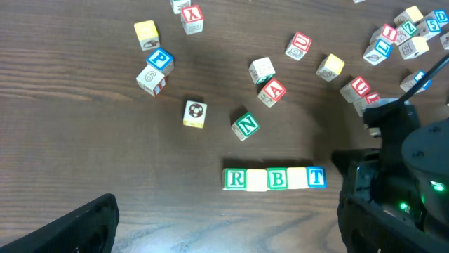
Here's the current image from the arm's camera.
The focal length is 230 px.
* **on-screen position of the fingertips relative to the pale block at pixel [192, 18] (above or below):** below
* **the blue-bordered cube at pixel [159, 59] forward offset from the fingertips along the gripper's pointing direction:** 0.279 m
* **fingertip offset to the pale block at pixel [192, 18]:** 0.054 m left; 0.067 m up; 0.334 m forward
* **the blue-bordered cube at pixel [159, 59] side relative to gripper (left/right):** left
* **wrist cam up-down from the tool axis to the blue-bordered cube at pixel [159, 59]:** 0.013 m up
